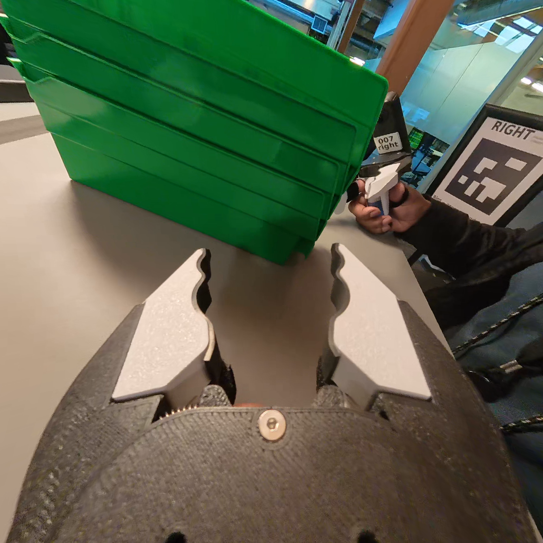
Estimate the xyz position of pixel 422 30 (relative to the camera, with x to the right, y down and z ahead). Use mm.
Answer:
(803, -1279, 1208)

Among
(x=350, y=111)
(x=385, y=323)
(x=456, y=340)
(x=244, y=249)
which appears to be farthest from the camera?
(x=456, y=340)

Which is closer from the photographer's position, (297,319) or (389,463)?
(389,463)

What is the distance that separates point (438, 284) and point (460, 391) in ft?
2.276

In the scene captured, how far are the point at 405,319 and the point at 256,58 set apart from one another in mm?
182

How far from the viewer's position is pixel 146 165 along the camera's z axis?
8.70 inches

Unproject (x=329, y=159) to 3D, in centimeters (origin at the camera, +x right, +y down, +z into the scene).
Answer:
(4.6, -8.8, 17.9)

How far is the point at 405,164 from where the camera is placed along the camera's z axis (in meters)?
0.309

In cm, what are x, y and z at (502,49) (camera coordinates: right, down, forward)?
(260.8, -250.9, 257.3)

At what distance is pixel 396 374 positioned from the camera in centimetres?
6.4

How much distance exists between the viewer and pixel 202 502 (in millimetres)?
40

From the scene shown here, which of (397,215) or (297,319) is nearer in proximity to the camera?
(297,319)

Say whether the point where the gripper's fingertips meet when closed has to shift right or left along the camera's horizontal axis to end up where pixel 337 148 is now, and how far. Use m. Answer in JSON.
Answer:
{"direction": "right", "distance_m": 0.050}

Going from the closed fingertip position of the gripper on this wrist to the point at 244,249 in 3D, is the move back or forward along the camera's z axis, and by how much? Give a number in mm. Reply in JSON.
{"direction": "forward", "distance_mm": 115}

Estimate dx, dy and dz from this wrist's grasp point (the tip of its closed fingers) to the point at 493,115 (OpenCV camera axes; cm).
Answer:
(58.0, -39.1, 44.3)

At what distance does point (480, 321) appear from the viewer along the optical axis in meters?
0.322

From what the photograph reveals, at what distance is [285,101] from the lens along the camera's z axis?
0.162 m

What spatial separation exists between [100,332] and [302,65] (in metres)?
0.225

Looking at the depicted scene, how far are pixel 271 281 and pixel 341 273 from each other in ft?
0.483

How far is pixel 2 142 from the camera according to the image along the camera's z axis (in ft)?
0.879

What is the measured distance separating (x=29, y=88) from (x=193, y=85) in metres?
0.154

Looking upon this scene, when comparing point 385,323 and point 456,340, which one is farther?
point 456,340

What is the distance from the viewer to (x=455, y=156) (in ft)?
2.240

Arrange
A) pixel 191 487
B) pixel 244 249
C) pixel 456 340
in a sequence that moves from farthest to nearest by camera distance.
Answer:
pixel 456 340, pixel 244 249, pixel 191 487

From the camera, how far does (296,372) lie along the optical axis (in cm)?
18.5

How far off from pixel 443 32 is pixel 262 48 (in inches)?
216.15

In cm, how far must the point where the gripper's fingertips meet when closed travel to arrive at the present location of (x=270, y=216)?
8.2
